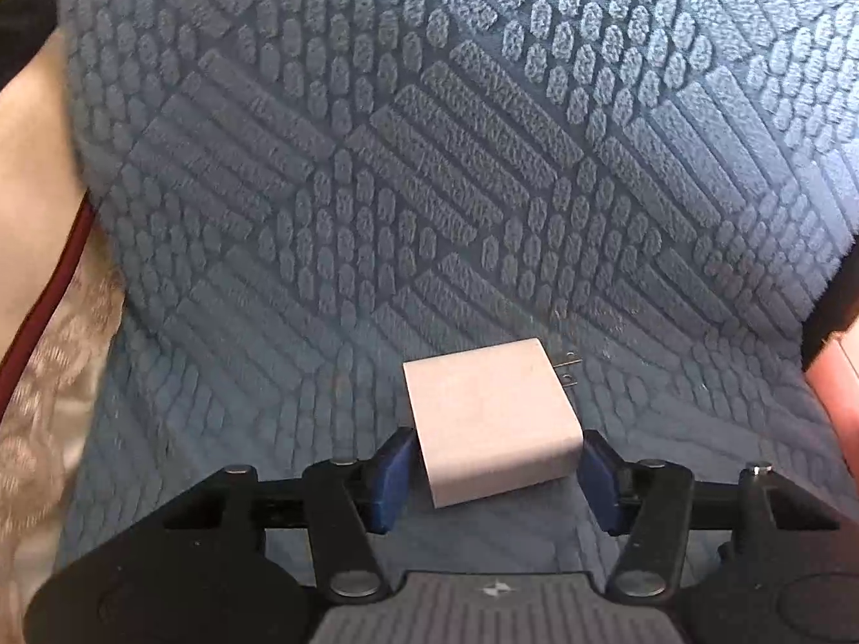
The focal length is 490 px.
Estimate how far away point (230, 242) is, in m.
0.17
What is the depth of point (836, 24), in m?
0.12
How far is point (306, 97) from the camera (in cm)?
14.2
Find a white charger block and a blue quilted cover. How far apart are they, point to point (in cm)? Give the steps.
White charger block: pixel (494, 418), depth ≈ 14.8 cm
Blue quilted cover: pixel (362, 147), depth ≈ 15.9 cm
Difference across the image ≈ 10.3 cm
Depth difference = 15.9 - 14.8 = 1.1 cm
Straight-line distance = √(difference across the image² + depth difference²) = √(10.3² + 1.1²) = 10.4 cm
